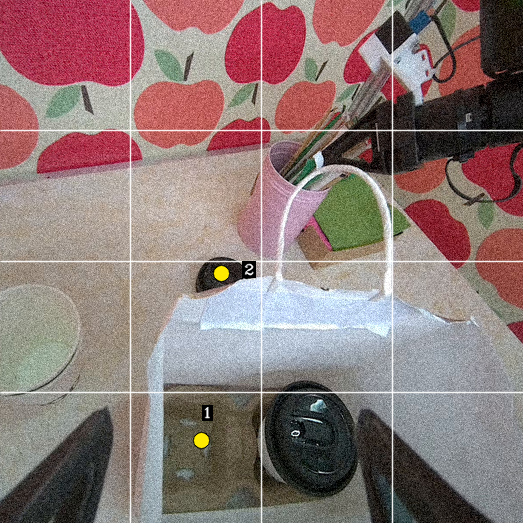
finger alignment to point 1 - 1.4 inches left, 9.0 inches down.
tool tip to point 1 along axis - 5.6 inches.
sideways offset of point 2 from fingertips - 0.7 inches left.
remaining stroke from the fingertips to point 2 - 13.1 inches.
